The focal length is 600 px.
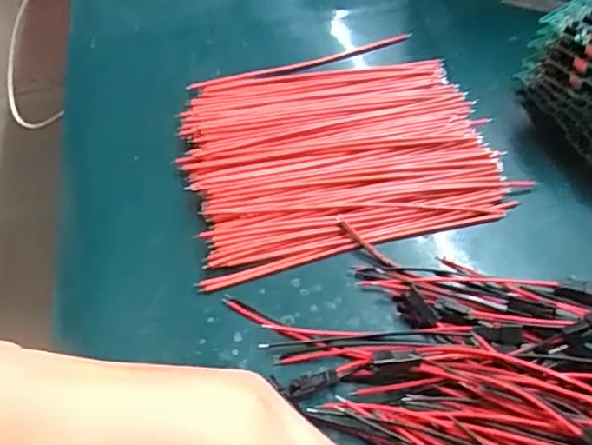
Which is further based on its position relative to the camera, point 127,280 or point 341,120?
point 341,120

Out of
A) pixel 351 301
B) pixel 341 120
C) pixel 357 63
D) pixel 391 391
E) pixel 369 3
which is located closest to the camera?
pixel 391 391

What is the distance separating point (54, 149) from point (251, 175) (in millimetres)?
1177

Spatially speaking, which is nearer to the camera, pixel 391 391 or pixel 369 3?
pixel 391 391

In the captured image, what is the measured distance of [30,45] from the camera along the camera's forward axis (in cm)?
128.7

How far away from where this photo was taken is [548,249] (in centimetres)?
27.1

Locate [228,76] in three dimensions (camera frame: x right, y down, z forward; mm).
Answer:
(-39, -85, 353)

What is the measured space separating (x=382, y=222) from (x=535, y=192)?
78 millimetres

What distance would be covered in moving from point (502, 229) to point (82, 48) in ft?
0.92

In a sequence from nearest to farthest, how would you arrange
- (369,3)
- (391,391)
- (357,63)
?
(391,391) < (357,63) < (369,3)

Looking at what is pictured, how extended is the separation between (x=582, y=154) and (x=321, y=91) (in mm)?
140

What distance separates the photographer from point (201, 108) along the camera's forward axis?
1.098ft

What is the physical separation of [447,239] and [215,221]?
10.8 cm

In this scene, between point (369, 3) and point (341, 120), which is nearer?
point (341, 120)

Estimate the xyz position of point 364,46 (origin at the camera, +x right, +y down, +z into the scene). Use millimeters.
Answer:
(42, -110, 376)

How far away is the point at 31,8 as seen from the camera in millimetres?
1249

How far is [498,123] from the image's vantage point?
0.32 m

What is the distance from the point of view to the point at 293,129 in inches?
12.48

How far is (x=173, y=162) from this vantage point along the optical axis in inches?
12.16

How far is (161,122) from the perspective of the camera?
0.34m

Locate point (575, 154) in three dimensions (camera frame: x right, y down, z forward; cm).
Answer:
(14.3, -3.5, 30.8)

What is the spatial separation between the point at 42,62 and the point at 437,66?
3.831 ft

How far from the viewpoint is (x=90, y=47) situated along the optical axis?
1.243 feet
